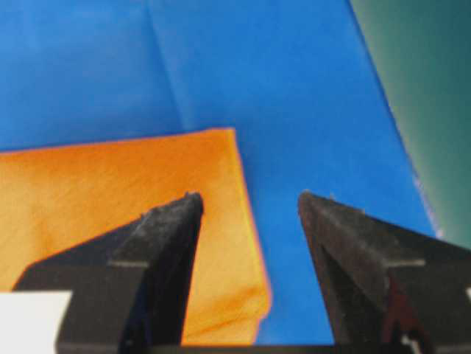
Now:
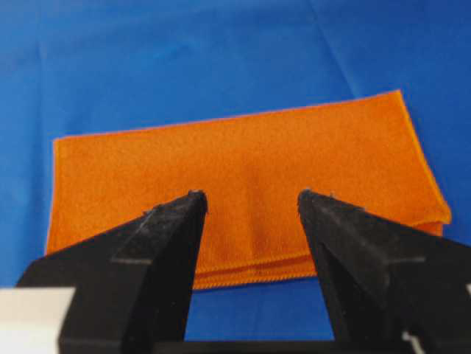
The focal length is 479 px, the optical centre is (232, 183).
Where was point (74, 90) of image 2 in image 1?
out of view
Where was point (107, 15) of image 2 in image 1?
out of view
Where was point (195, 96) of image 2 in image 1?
out of view
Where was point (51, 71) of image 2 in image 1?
out of view
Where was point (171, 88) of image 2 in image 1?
out of view
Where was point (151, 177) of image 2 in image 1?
out of view
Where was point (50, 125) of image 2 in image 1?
out of view
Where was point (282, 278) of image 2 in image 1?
out of view
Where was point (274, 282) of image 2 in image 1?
out of view
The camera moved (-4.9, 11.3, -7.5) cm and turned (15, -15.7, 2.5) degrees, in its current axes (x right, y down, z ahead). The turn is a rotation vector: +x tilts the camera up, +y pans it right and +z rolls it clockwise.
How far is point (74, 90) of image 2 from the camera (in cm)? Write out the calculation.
Match in image 1: out of view, so can't triangulate
Depth by eye ≈ 43.2 cm
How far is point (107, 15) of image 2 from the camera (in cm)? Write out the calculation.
Match in image 1: out of view, so can't triangulate
Depth by eye ≈ 48.3 cm
